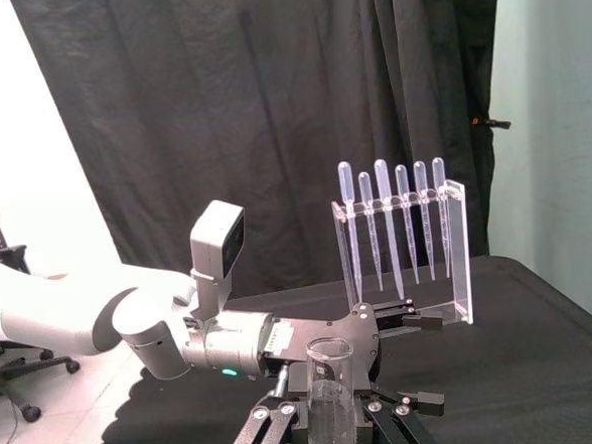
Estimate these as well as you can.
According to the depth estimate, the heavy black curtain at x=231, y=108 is 120 cm from the camera.
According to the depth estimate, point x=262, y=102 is 117 cm from the camera.
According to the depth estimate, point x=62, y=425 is 169 cm from the camera.
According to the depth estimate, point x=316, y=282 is 129 cm from the camera.
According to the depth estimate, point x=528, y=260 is 122 cm from the camera.
